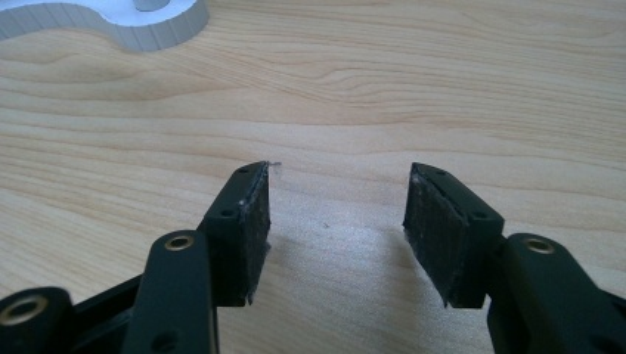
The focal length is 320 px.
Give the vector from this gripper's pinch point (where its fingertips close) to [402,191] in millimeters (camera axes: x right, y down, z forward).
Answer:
(26, -1, 12)

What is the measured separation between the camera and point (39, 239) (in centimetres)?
12.0

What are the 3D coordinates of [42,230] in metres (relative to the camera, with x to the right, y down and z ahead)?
(-0.103, 0.021, 0.122)

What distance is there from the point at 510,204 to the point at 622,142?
0.062m

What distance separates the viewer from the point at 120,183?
0.132m

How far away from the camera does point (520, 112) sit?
14.5cm

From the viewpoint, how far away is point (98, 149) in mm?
143

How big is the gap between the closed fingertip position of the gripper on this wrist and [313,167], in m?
0.024

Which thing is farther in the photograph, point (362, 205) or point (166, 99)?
point (166, 99)

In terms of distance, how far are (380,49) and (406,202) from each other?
9.5 cm

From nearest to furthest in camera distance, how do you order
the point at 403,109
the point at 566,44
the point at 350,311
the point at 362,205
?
the point at 350,311
the point at 362,205
the point at 403,109
the point at 566,44

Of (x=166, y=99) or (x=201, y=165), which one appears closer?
(x=201, y=165)

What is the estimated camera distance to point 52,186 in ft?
0.436

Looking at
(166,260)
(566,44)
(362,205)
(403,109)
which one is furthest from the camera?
(566,44)

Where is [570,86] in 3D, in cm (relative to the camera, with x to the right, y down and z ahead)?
(12.4, -4.4, 15.3)

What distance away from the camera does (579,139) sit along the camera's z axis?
0.135 metres

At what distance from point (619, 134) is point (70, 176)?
23.4 centimetres

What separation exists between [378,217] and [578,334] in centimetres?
7.5

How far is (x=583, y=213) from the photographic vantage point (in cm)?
11.7

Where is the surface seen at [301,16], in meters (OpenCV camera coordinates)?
(-0.006, -0.097, 0.194)

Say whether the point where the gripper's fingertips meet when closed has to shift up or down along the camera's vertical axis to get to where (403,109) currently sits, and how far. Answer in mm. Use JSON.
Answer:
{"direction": "up", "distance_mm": 37}

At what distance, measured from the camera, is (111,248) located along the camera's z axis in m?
0.116

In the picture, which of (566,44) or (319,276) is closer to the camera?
(319,276)

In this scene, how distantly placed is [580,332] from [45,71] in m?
0.241

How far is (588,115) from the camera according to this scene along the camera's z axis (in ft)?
0.467

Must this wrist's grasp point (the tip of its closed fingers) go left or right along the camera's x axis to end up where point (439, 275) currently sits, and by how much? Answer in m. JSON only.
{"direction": "right", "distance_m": 0.023}

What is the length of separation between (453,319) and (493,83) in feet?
0.379
